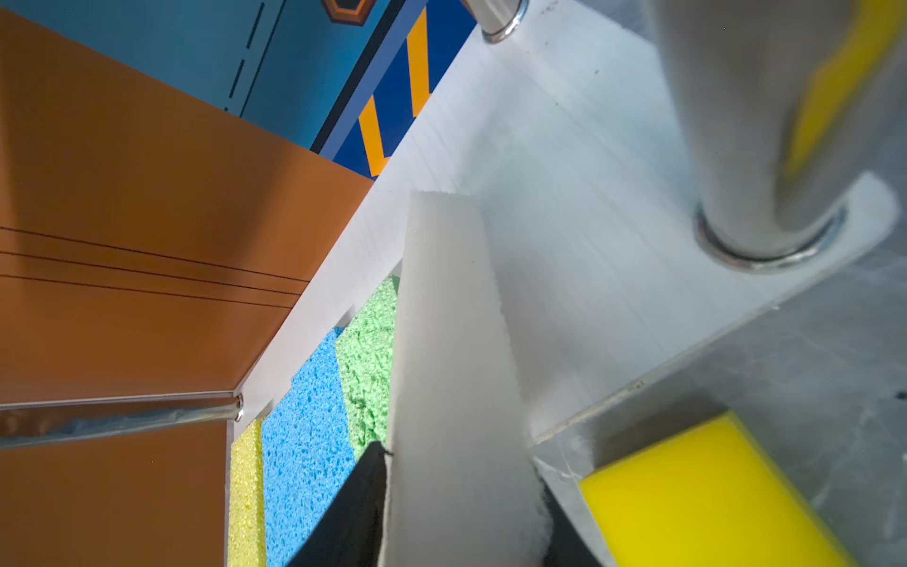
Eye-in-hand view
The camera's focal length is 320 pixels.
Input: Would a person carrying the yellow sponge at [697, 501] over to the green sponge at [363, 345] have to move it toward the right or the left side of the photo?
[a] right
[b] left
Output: [b] left
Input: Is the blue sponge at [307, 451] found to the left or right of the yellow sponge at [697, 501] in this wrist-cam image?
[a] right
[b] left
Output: [b] left
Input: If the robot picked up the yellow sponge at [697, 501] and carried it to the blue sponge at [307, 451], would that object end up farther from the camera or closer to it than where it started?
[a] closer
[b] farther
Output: [b] farther
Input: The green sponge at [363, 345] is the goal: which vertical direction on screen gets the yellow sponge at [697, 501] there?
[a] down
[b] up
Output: [b] up
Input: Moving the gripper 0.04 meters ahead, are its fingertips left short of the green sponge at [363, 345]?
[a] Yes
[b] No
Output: [a] Yes
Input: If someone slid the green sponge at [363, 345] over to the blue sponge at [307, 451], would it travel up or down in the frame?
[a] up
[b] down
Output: [b] down
